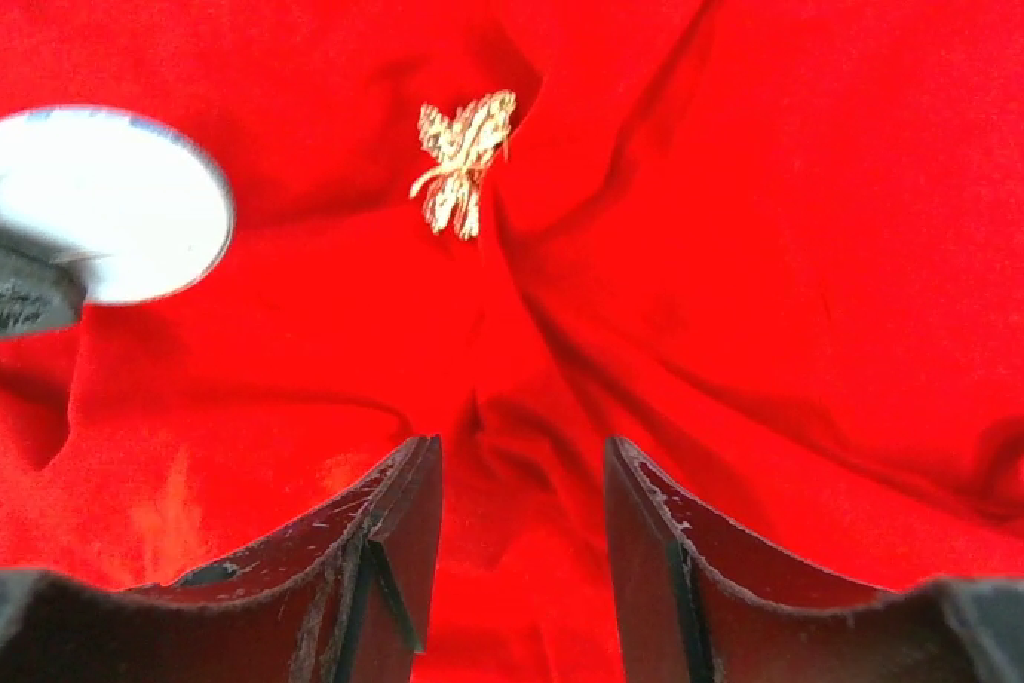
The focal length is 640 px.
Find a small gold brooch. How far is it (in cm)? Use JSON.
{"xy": [462, 161], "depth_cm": 16.7}
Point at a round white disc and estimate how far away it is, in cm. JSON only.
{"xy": [91, 201], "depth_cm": 11.2}
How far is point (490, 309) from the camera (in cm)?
17.3
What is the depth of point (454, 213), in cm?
17.6
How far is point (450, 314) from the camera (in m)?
0.179
